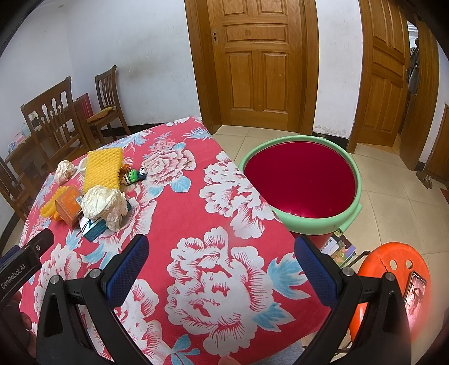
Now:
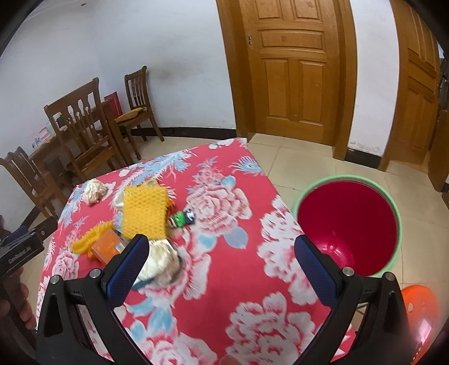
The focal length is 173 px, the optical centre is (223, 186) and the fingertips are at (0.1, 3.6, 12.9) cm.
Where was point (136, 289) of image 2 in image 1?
[90, 239]
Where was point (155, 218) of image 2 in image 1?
[110, 171]
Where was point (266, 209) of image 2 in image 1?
[210, 161]
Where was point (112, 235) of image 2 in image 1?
[74, 190]
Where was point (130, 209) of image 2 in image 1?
[91, 169]
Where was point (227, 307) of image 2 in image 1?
[169, 244]
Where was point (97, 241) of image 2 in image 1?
[61, 196]
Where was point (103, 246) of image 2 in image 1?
[66, 199]
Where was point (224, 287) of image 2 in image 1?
[167, 226]
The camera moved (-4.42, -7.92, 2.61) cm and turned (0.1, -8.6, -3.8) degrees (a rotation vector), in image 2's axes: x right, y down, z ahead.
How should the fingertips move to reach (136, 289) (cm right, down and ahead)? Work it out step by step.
Match in image 1: (90, 239)
Lens distortion: too large to triangulate
Estimated depth ≈ 18.9 cm
Right of the camera ≈ -12.3 cm
Down from the camera ≈ 14.7 cm
Offset = (right, down, depth) - fingertips = (-12.3, 14.7, 18.9) - (0.1, 3.6, 12.9) = (-12.4, 11.1, 6.0) cm
Would the fingertips close on that exact spot? no
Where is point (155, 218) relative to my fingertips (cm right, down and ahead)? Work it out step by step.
Match in image 1: (110, 171)
Lens distortion: too large to triangulate
Estimated depth ≈ 23.0 cm
Right of the camera ≈ -9.6 cm
Down from the camera ≈ 4.6 cm
Offset = (right, down, depth) - fingertips = (-9.6, 4.6, 23.0) - (0.1, 3.6, 12.9) = (-9.7, 1.0, 10.1) cm
Would the fingertips close on that exact spot? no
